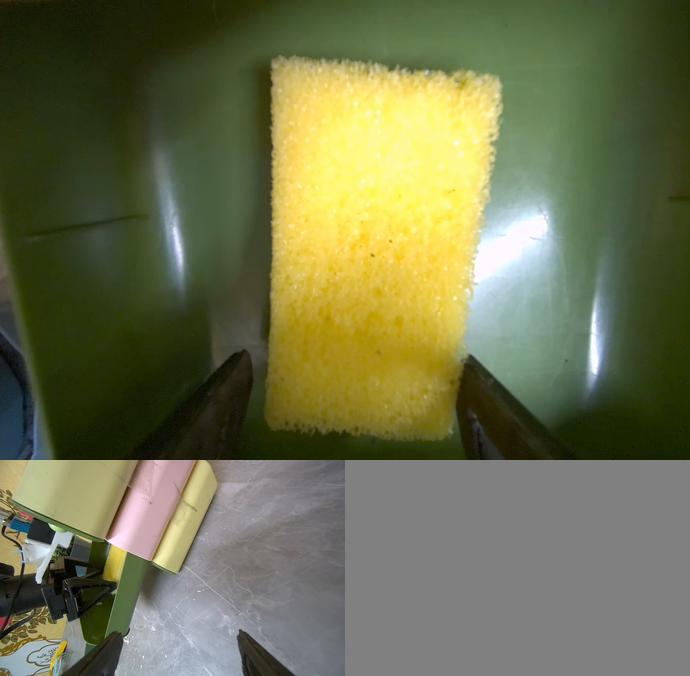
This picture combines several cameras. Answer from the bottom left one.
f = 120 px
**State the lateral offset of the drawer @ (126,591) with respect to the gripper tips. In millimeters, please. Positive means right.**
-75

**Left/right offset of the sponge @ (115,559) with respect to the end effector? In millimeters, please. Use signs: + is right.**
-131

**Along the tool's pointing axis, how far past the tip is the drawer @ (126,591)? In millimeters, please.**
84

